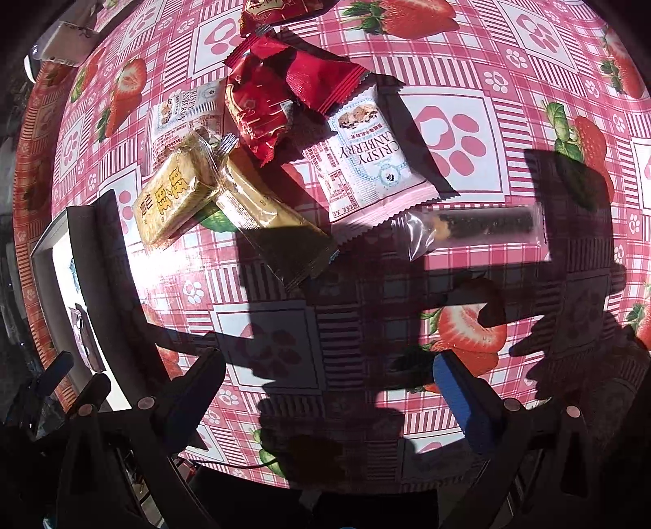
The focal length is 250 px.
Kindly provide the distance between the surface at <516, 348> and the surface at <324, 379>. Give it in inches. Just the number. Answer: 5.2
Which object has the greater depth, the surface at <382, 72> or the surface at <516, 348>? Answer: surface at <516, 348>
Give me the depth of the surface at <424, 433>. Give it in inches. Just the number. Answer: 6.1
